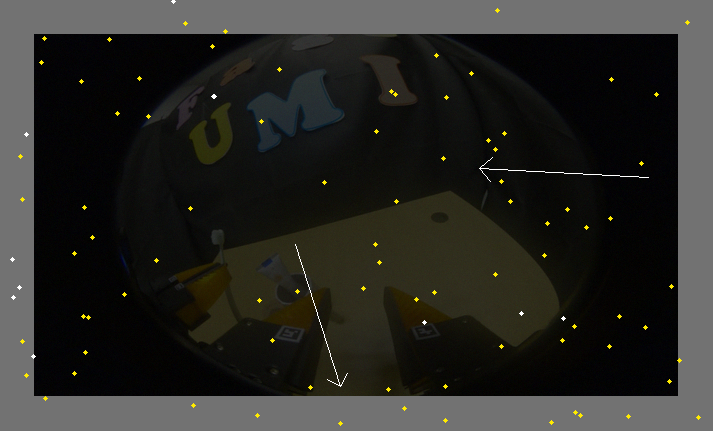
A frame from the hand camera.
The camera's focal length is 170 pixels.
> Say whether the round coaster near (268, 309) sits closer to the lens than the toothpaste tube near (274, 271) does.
no
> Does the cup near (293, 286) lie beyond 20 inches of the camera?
no
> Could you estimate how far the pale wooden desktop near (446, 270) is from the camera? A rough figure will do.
The depth of the pale wooden desktop near (446, 270) is 12 inches.
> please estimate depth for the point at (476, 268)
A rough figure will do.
In camera coordinates, the point at (476, 268) has a depth of 11 inches.
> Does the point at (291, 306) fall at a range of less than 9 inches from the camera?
yes
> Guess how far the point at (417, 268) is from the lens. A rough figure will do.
The point at (417, 268) sits 13 inches from the camera.
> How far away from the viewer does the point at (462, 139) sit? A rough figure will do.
The distance from the camera to the point at (462, 139) is 19 inches.
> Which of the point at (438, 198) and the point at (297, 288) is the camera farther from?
Between the point at (297, 288) and the point at (438, 198), the one that lies farther from the camera is the point at (438, 198).
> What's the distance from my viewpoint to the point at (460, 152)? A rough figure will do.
The estimated depth of the point at (460, 152) from the camera is 20 inches.
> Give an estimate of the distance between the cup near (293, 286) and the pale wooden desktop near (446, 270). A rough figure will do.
The distance separating the cup near (293, 286) and the pale wooden desktop near (446, 270) is roughly 13 inches.
